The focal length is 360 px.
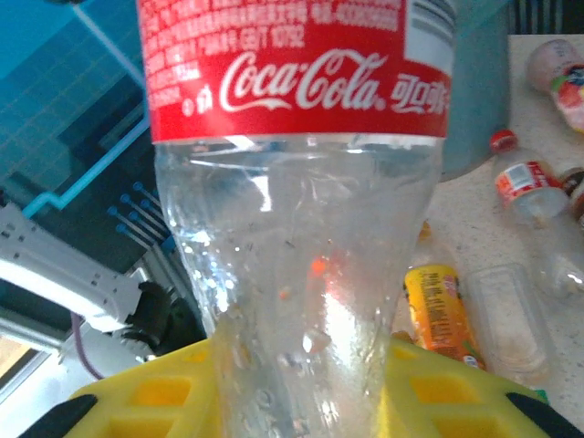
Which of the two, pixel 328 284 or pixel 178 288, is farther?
pixel 178 288

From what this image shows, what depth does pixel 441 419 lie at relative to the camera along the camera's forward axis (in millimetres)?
56

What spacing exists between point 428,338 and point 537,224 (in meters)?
0.179

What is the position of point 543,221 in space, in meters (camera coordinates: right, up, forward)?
(0.267, 0.001, 0.377)

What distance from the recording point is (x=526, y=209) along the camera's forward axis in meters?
0.387

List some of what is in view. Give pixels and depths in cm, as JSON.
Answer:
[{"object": "Coca-Cola bottle", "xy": [292, 228], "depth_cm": 5.7}]

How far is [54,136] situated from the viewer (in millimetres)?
635

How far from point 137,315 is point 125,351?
255 millimetres

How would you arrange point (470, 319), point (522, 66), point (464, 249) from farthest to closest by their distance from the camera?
point (522, 66), point (464, 249), point (470, 319)

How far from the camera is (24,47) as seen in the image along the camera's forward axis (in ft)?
1.862

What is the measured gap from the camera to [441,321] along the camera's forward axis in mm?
351

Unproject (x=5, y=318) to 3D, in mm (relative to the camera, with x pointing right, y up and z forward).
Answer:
(-553, -184, 680)

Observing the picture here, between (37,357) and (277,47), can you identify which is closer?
(277,47)

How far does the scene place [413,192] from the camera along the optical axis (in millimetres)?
62

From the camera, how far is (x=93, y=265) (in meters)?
0.425

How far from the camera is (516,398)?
61 mm

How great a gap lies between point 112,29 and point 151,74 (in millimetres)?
706

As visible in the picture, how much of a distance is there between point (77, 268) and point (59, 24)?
437mm
